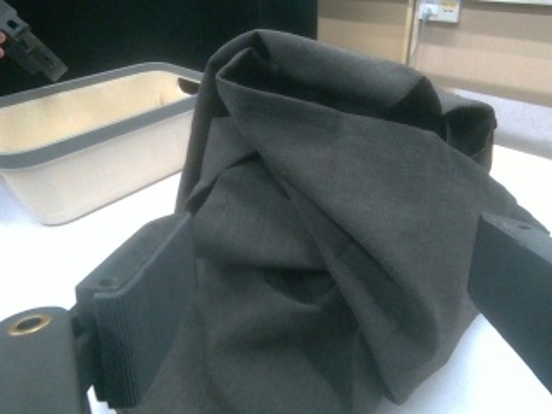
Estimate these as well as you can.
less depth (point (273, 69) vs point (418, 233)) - point (418, 233)
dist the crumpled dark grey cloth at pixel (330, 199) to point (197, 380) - 12 centimeters
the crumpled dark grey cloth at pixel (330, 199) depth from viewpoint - 16 centimeters
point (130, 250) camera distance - 8 centimeters
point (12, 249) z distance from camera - 38 centimeters
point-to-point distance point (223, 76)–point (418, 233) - 11 centimeters
